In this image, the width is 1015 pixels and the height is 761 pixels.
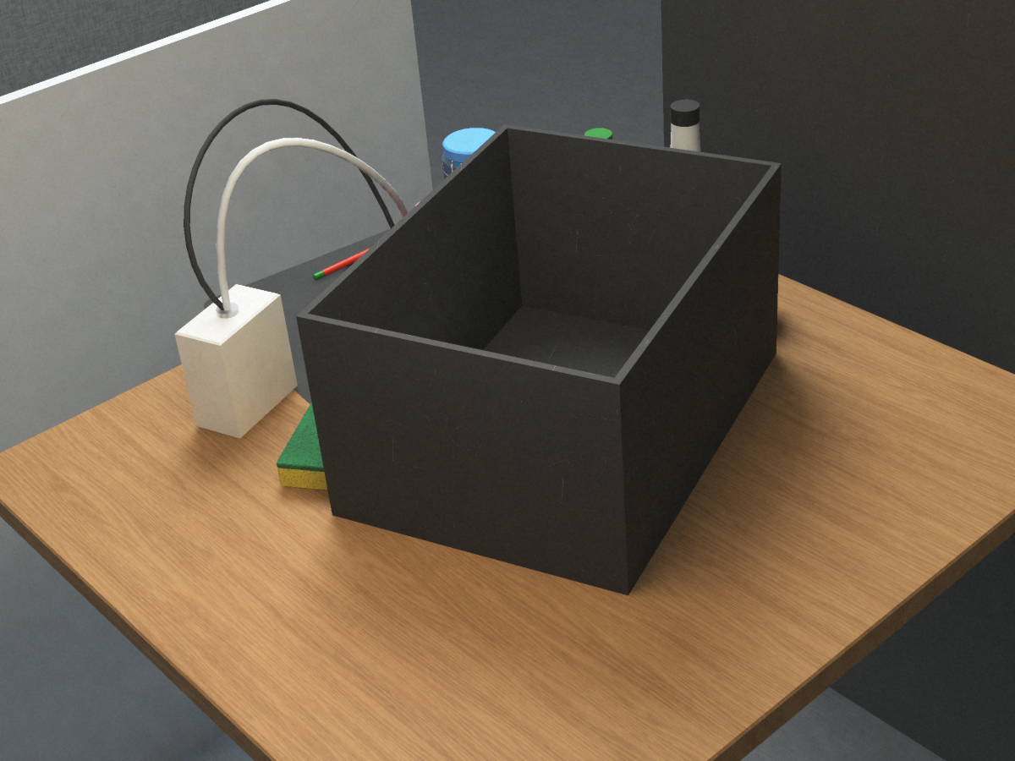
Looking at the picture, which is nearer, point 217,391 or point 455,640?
point 455,640

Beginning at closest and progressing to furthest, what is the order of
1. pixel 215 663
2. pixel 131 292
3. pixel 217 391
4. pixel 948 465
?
pixel 215 663 → pixel 948 465 → pixel 217 391 → pixel 131 292

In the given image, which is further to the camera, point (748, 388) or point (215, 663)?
point (748, 388)

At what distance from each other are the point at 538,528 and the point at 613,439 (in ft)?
0.453

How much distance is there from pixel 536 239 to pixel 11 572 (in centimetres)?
85.0

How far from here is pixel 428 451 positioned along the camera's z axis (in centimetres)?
132.3

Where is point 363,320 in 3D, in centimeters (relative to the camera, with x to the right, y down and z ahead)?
(-13.2, -5.5, 139.7)

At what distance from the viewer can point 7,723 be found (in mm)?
2066

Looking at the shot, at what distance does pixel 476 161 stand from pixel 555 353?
225 mm

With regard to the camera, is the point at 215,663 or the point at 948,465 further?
the point at 948,465

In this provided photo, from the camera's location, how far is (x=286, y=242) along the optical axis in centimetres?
207.4

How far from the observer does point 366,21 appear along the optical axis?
202.3cm

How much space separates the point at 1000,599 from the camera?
198.4cm

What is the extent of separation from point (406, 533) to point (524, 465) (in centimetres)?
17.3

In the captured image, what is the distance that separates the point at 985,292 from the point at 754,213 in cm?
49.2

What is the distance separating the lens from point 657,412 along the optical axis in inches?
50.47

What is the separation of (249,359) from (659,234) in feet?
1.432

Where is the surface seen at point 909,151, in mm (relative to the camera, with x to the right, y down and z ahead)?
(469, -267, 1780)

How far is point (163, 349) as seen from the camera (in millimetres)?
2004

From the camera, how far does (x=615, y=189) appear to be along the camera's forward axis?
156.8cm

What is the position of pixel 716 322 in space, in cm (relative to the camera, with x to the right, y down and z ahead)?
(19.0, -5.3, 138.4)

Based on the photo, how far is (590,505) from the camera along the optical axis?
1.270 meters

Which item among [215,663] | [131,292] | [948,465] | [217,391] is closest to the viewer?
[215,663]
